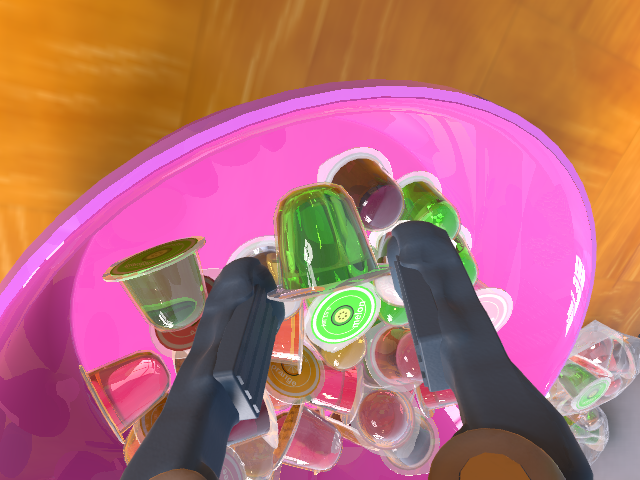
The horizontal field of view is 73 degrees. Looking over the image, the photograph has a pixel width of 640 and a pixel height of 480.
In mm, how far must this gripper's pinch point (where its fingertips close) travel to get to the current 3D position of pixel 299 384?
86

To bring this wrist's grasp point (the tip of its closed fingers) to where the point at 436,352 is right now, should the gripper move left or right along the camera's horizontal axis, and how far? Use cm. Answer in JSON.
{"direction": "right", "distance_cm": 1.9}

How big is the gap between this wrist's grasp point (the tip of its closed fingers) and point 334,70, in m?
0.08

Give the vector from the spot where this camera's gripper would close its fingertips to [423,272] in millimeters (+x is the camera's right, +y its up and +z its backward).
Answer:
(20, 2, 23)

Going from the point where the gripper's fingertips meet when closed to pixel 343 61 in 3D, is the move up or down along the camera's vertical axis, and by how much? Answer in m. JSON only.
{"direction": "up", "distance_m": 0.076}

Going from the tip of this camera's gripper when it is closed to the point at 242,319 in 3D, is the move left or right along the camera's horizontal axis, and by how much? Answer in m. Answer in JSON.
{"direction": "left", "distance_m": 0.022}

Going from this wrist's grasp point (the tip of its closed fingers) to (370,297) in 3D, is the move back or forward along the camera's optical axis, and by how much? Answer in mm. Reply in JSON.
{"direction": "forward", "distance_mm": 55}

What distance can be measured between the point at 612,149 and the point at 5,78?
27.7 cm

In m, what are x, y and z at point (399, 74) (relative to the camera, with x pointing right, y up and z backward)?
(0.031, 0.065, -0.169)

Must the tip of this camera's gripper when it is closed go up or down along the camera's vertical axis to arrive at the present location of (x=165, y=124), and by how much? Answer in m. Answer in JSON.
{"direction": "up", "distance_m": 0.049}

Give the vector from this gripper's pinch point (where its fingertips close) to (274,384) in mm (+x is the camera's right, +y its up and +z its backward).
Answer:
(-23, -52, -61)

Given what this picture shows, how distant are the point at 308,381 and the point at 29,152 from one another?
137 millimetres

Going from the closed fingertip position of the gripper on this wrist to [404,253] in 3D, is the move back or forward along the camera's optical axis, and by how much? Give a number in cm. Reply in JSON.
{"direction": "back", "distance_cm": 1.8}

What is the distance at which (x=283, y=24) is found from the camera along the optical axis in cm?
14.5

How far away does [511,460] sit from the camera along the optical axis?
59 mm

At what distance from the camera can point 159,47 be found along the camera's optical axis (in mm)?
134

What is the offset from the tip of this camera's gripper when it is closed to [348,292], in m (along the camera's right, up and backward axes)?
(0.008, -0.011, -0.049)

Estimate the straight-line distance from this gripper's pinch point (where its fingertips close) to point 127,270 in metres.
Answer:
0.07

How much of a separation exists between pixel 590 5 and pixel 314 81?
0.431ft

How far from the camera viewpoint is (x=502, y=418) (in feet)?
0.22
